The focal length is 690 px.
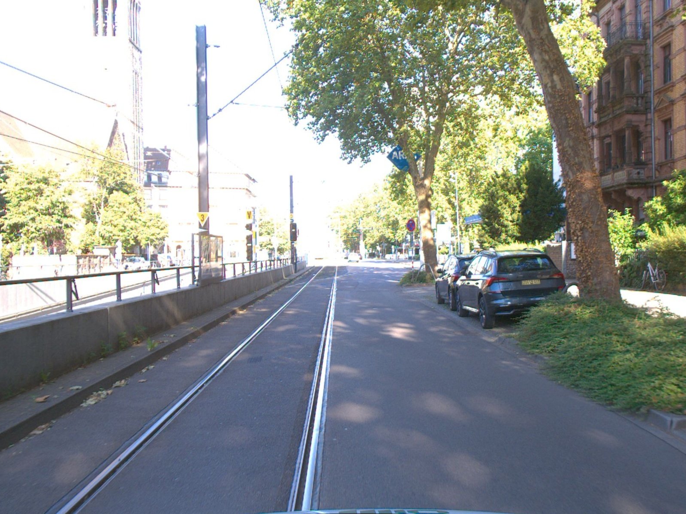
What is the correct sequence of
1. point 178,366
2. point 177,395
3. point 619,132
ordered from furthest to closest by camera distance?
point 619,132
point 178,366
point 177,395

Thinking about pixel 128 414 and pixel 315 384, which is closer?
pixel 128 414

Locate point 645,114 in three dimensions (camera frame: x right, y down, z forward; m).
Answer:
(15.72, -7.08, 35.58)

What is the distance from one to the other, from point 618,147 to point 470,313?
26.7 m

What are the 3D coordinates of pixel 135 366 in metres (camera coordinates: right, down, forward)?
(-2.71, 1.36, 9.13)

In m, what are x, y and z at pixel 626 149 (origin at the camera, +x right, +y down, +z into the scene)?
(14.70, -5.32, 35.64)

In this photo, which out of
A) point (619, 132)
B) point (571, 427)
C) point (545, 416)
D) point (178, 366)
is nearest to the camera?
point (571, 427)

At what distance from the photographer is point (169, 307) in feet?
43.5

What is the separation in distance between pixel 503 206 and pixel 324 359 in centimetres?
3504

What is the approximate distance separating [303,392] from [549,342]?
4.27 meters

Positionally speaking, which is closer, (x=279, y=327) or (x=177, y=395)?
(x=177, y=395)

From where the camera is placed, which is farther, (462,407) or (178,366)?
(178,366)

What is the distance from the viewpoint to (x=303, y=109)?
35.5 meters

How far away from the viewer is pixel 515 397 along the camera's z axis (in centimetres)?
721

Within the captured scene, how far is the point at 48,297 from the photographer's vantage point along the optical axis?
26885 mm

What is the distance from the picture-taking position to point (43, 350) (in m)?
7.56

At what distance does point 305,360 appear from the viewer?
32.0 ft

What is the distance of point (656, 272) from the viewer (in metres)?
21.9

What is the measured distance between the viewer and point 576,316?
10541mm

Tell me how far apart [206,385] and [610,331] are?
15.9 ft

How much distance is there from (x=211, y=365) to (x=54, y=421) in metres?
3.25

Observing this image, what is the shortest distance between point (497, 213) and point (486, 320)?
105ft

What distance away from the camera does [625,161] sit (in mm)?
35701
